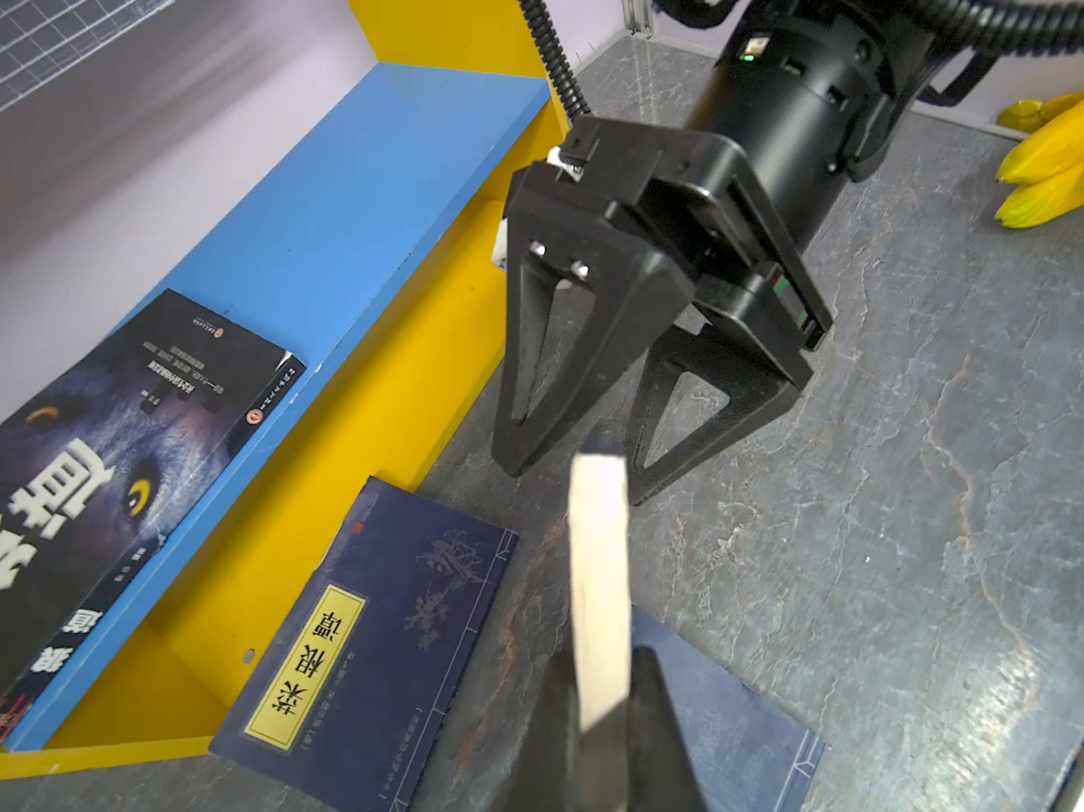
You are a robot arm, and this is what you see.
Operator: A hand reaching in from which edge of the photo is less likely to knock the navy book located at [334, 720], right or left?
Robot: Right
Operator: Of two statements, 'the navy book is left of the centre' and 'the navy book is right of the centre', which is true, the first or the second?
Robot: The first
